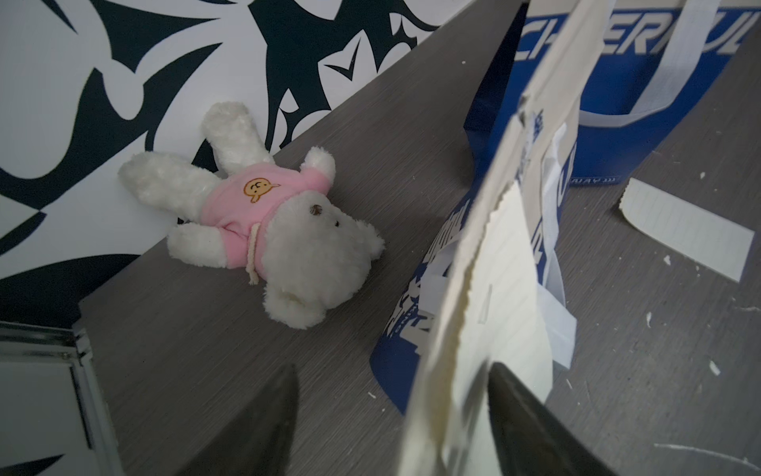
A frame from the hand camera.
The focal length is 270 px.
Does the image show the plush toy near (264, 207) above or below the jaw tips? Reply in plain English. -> In the image, the plush toy near (264, 207) is above the jaw tips.
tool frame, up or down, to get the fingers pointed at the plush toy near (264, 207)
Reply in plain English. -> Go down.
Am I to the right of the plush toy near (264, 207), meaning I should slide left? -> yes
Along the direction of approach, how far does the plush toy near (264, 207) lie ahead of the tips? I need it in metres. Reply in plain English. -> Still 0.20 meters.
